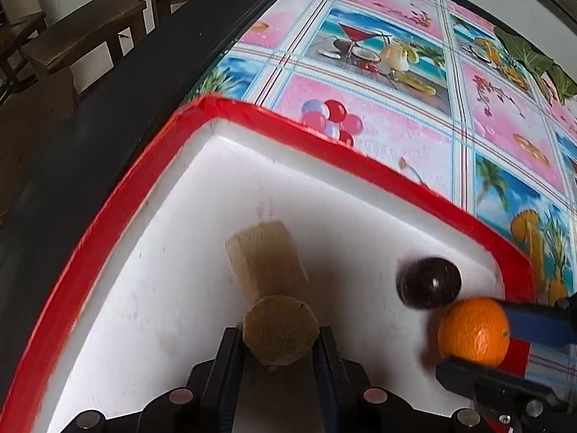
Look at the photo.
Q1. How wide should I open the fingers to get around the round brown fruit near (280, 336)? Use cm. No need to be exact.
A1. I'd put it at 3 cm.

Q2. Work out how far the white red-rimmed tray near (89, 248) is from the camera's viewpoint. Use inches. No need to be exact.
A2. Looks like 4 in.

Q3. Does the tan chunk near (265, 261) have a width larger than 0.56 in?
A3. Yes.

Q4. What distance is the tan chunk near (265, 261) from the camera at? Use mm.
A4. Its depth is about 118 mm.

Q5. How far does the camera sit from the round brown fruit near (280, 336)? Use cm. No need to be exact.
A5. Roughly 11 cm.

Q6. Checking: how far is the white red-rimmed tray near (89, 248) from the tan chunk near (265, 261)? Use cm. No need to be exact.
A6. It comes to 7 cm.

